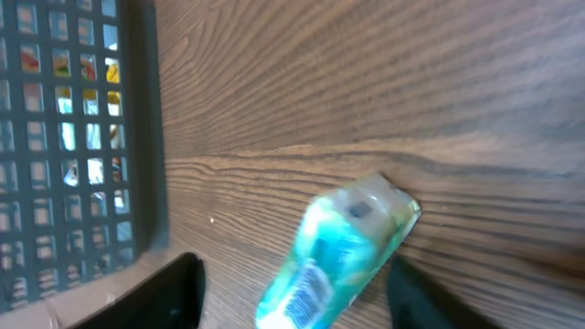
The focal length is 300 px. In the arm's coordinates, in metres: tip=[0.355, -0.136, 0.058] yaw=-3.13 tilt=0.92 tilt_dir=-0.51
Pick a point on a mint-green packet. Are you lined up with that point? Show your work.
Mint-green packet: at (360, 217)
Going straight down, the gripper lands at: (319, 260)
Offset right in the picture ~ 0.010 m
Offset up in the picture ~ 0.016 m
Picture right, in the arm's axes = (cos(yaw), sin(yaw)) = (cos(-3.13), sin(-3.13)) = (-1.000, -0.012)
Picture up, in the arm's axes = (-sin(yaw), cos(yaw)) = (0.012, -1.000)
Move = offset right * picture right + offset up * picture up = 0.010 * (-1.000, -0.012) + 0.016 * (0.012, -1.000) = (-0.010, -0.016) m
New position = tip + move = (0.355, -0.136) + (-0.010, -0.016) = (0.345, -0.152) m
Length of the move = sqrt((-0.010)**2 + (-0.016)**2) = 0.019 m
Lined up (within 0.02 m)? 0.019 < 0.02, so yes
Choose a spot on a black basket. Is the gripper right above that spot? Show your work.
Black basket: at (84, 195)
Going straight down, the gripper lands at: (319, 260)
Offset right in the picture ~ -0.294 m
Offset up in the picture ~ -0.009 m, after correcting for the viewing angle (in raw pixels, the point is above the landing spot)
Picture right, in the arm's axes = (cos(yaw), sin(yaw)) = (cos(-3.13), sin(-3.13)) = (-1.000, -0.012)
Picture up, in the arm's axes = (-sin(yaw), cos(yaw)) = (0.012, -1.000)
Move = offset right * picture right + offset up * picture up = -0.294 * (-1.000, -0.012) + (-0.009) * (0.012, -1.000) = (0.294, 0.013) m
New position = tip + move = (0.355, -0.136) + (0.294, 0.013) = (0.649, -0.123) m
Length of the move = sqrt(0.294**2 + 0.013**2) = 0.294 m
Lined up (within 0.02 m)? 0.294 >= 0.02, so no
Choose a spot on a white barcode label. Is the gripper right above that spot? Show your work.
White barcode label: at (305, 302)
Going straight down, the gripper lands at: (319, 260)
Offset right in the picture ~ -0.006 m
Offset up in the picture ~ -0.018 m
Picture right, in the arm's axes = (cos(yaw), sin(yaw)) = (cos(-3.13), sin(-3.13)) = (-1.000, -0.012)
Picture up, in the arm's axes = (-sin(yaw), cos(yaw)) = (0.012, -1.000)
Move = offset right * picture right + offset up * picture up = -0.006 * (-1.000, -0.012) + (-0.018) * (0.012, -1.000) = (0.006, 0.018) m
New position = tip + move = (0.355, -0.136) + (0.006, 0.018) = (0.361, -0.118) m
Length of the move = sqrt(0.006**2 + 0.018**2) = 0.019 m
Lined up (within 0.02 m)? 0.019 < 0.02, so yes
